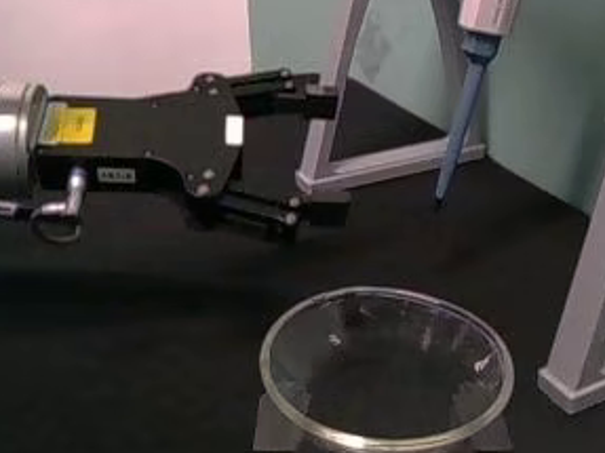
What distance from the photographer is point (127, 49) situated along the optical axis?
1.13 m

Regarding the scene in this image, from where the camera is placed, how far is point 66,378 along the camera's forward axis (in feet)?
1.46

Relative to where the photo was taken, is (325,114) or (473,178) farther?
(473,178)

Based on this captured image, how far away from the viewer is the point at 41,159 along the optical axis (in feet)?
1.28

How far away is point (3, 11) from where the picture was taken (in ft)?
3.46

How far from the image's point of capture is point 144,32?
1.13 m

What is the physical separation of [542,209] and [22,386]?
0.37 m

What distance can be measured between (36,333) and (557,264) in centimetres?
32.1

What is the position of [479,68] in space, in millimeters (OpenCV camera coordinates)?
(98, -88, 449)

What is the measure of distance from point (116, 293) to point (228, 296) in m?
0.07

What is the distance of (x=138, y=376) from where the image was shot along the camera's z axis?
445mm

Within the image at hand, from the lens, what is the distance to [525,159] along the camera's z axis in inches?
25.70

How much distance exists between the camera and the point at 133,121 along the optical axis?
40.5cm

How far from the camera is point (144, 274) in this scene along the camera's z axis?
536mm

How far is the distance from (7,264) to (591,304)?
36.6cm

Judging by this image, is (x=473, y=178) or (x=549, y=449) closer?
(x=549, y=449)

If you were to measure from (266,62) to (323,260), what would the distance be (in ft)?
2.12

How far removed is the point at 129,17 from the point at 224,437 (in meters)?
0.83

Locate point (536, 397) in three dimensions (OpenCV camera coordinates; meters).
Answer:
(0.118, 0.085, 0.421)

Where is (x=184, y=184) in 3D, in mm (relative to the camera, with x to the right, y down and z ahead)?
(-54, -20, 383)
